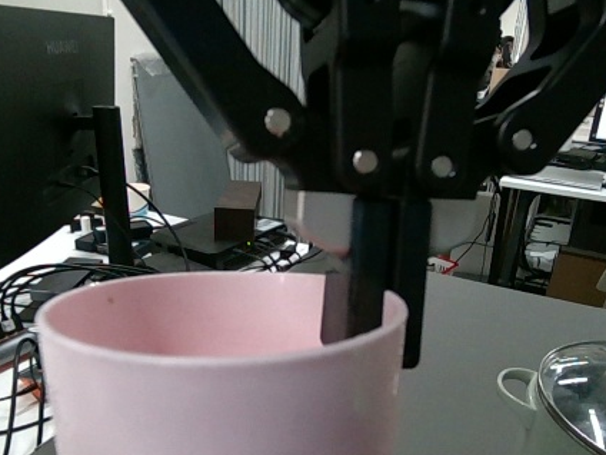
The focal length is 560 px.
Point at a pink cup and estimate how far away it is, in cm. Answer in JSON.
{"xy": [226, 441], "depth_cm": 7.7}
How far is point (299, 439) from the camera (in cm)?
8.0
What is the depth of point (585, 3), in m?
0.136
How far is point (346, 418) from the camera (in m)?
0.084
